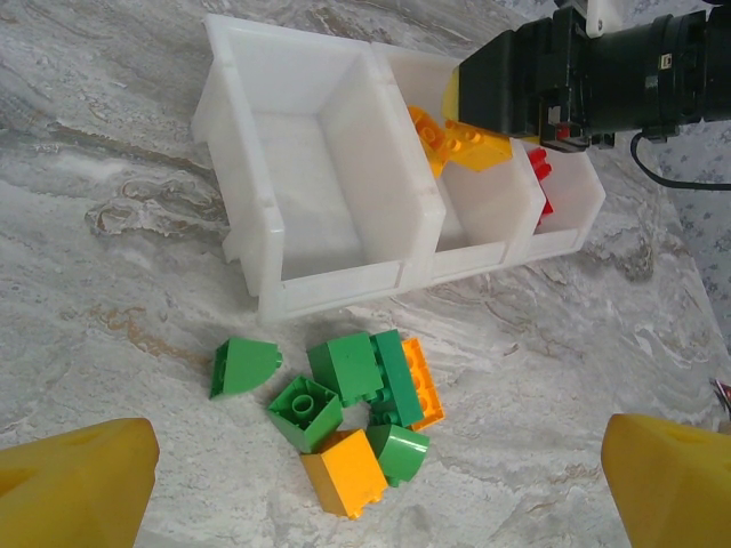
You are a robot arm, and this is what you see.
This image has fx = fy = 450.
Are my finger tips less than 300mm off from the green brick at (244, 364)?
Yes
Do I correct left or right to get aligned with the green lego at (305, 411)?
Looks like left.
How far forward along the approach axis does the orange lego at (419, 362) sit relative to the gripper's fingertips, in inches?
That'd be 8.3in.
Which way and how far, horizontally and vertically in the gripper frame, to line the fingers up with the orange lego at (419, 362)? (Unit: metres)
Go 0.033m to the right and 0.135m down.
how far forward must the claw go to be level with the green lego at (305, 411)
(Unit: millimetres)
That'd be 136mm.
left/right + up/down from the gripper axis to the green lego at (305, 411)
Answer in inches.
It's 1.6in to the left and 4.6in down in the gripper's frame.
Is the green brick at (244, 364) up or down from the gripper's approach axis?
Go down.
